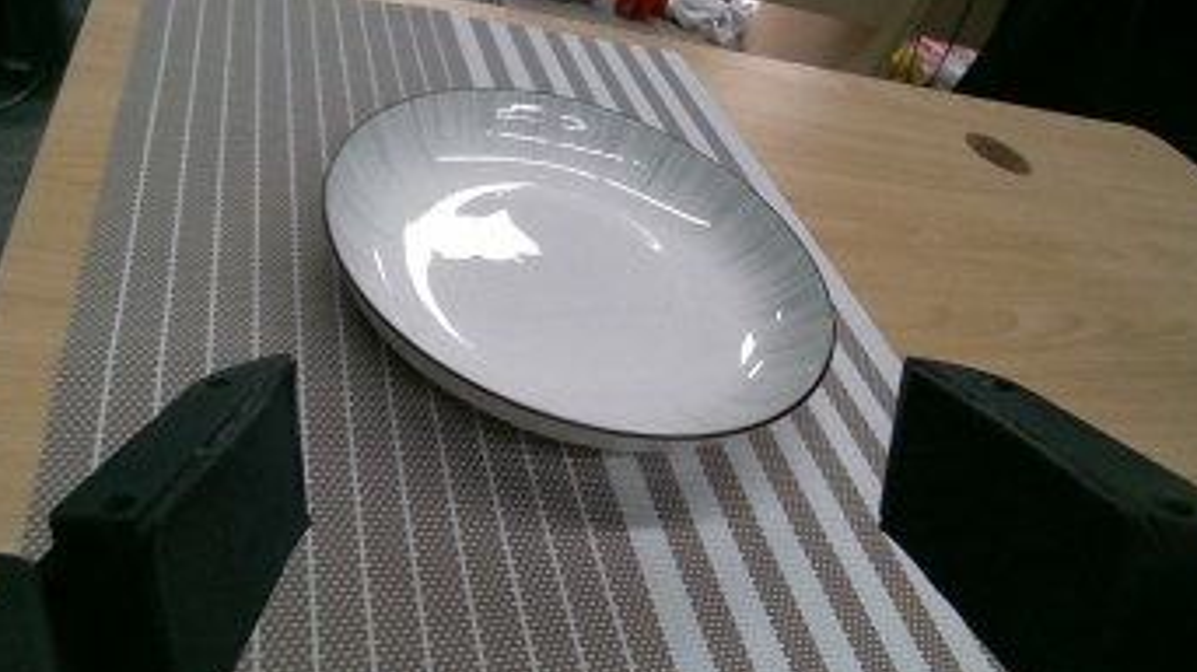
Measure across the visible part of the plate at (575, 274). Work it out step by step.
Real size ≈ 17.1 cm
Edge pixels: (341, 155), (811, 390)
Apparent size = √((811 − 341)² + (390 − 155)²) = 525 px
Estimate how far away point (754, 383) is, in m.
0.26
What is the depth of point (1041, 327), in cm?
36.8
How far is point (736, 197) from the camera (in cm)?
31.0
